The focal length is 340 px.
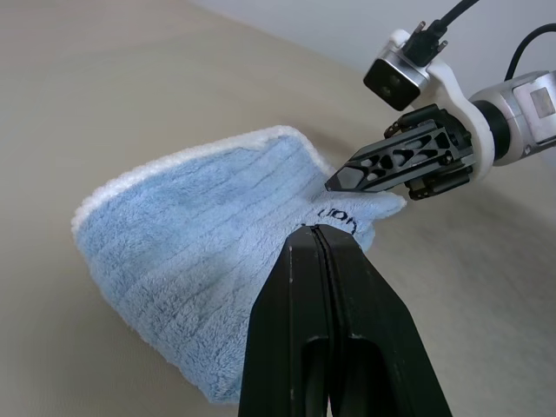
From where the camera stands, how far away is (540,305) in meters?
0.248

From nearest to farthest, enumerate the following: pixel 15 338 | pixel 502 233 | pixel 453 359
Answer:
pixel 15 338 → pixel 453 359 → pixel 502 233

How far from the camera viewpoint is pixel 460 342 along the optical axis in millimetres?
203

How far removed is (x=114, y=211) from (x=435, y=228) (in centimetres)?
24.5

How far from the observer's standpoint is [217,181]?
0.186 meters

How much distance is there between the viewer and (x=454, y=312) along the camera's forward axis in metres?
0.220

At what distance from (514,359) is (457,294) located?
0.156 ft

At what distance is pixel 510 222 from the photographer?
1.066 ft

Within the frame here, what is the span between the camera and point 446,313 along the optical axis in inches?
8.57

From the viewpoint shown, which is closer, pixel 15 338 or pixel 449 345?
pixel 15 338

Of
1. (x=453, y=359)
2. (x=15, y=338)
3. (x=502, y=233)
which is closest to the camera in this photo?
(x=15, y=338)

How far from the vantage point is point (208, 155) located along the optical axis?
0.176 metres

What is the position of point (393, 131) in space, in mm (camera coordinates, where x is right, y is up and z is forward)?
(80, 55, 239)

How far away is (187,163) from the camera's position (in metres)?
0.168

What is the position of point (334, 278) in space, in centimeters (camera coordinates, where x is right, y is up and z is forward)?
(1.1, -1.4, 6.8)

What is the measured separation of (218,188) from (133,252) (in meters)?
0.056

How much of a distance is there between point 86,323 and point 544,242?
36.9 centimetres

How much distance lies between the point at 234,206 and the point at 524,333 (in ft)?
0.680

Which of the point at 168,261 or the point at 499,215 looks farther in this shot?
the point at 499,215

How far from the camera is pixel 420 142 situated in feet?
0.689

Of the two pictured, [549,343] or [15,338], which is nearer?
[15,338]

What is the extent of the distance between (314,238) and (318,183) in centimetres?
14.8

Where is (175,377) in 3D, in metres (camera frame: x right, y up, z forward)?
(-0.041, -0.067, 0.136)
